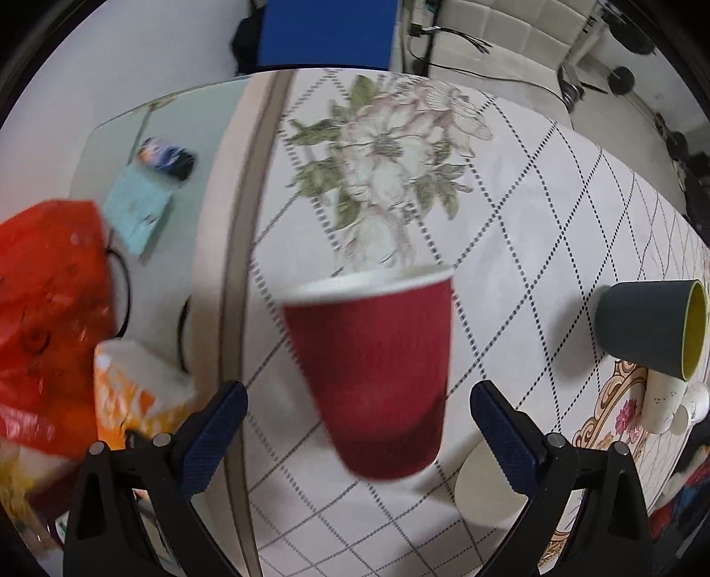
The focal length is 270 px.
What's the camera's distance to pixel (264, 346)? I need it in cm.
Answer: Roughly 19.7 cm from the viewpoint.
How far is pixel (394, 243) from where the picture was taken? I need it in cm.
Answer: Close to 19.1 cm.
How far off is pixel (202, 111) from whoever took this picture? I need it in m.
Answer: Depth: 0.195 m.
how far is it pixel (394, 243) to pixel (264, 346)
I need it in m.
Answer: Estimated: 0.124 m.
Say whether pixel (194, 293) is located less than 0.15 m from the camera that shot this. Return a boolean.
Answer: False
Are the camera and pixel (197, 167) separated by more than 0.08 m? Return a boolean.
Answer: True
